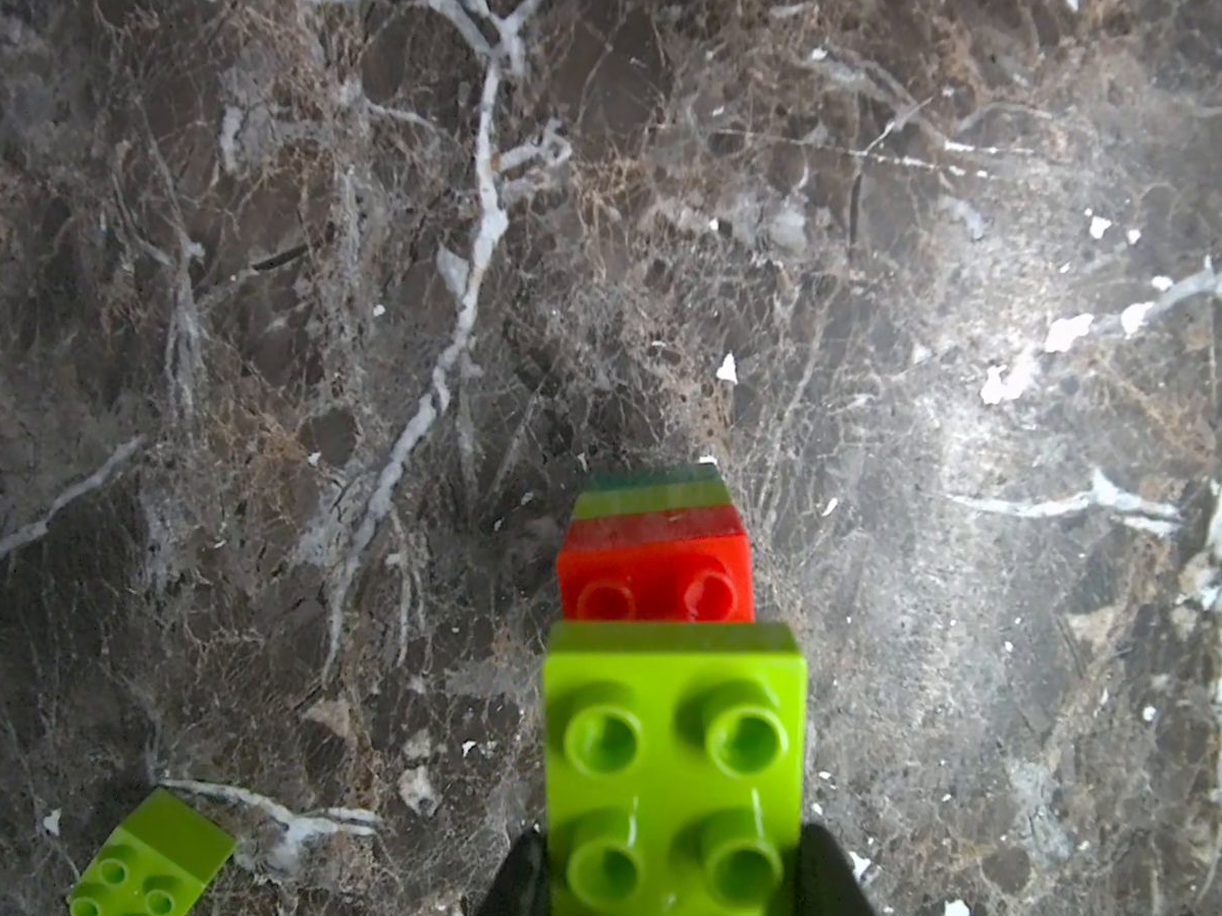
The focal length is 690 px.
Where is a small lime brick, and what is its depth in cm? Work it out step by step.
Pixel: (154, 867)
Opposite edges: (105, 843), (193, 906)
Apparent span = √((193 - 105)² + (906 - 843)²) = 108 px
True span ≈ 3.2 cm
Distance = focal length × true span / apparent span = 690 × 3.2 / 108 = 20.4 cm
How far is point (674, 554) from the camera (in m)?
0.111
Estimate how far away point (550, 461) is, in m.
0.207
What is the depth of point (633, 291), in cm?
19.9
